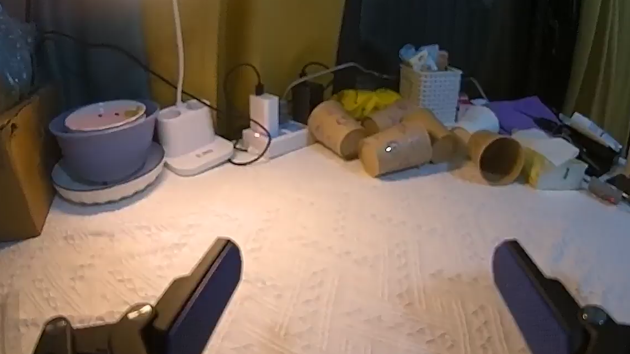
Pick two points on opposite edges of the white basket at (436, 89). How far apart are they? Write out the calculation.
True size ≈ 11.7 cm
Edges: (401, 94), (458, 96)
Size in pixels = √((458 − 401)² + (96 − 94)²) = 57 px
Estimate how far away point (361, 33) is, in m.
0.677
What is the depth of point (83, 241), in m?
0.251
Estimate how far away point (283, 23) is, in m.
0.512
